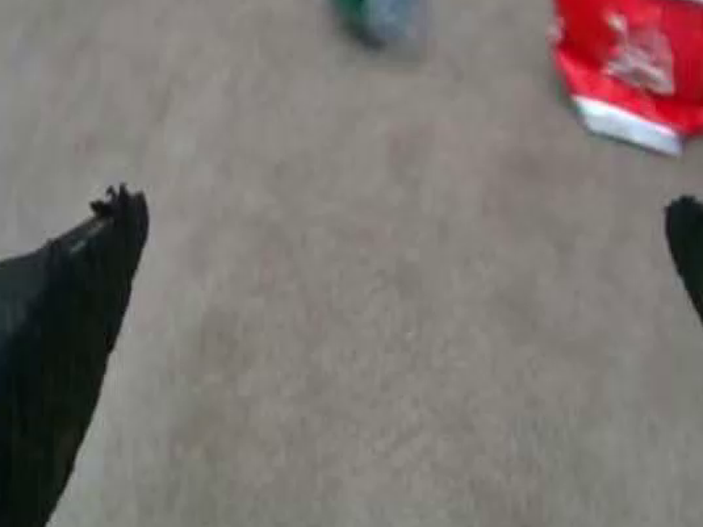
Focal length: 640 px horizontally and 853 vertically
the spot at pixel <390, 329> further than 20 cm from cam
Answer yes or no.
yes

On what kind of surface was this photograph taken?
The photograph shows a plain greyish-beige surface that resembles carpet.

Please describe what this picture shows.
The picture shows a blurry view of a greyish-beige surface between two dark gripper fingers, with a red and white package at the upper right and a partly visible green and silvery object at the top.

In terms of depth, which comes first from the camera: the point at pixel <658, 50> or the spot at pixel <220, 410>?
the spot at pixel <220, 410>

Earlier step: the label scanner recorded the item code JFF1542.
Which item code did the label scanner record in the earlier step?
JFF1542

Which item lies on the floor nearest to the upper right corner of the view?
A red and white package lies on the floor near the upper right corner.

